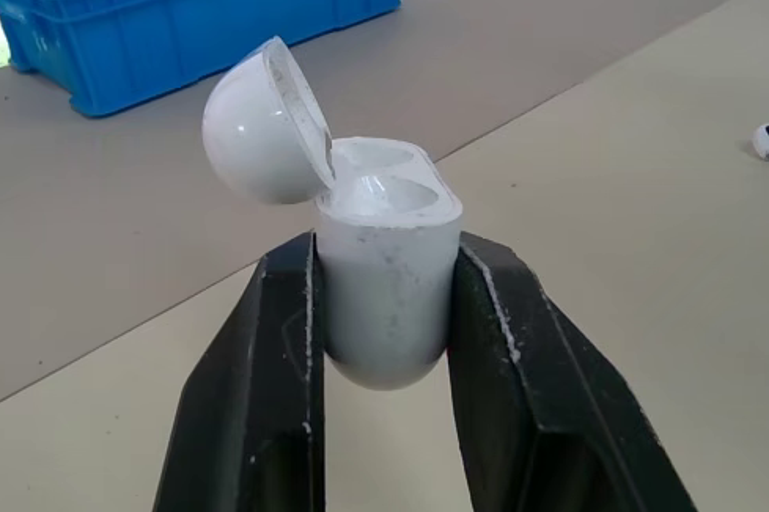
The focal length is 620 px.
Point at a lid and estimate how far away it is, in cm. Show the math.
Location: (266, 138)
Opposite edges: (233, 68), (296, 201)
Span in pixels = √((296 − 233)² + (201 − 68)²) = 147 px
Real span ≈ 1.9 cm
Distance from the camera = focal length × real span ÷ span in pixels = 620 × 1.9 ÷ 147 = 8.0 cm
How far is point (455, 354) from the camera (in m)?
0.082
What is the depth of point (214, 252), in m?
0.273
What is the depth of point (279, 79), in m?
0.078
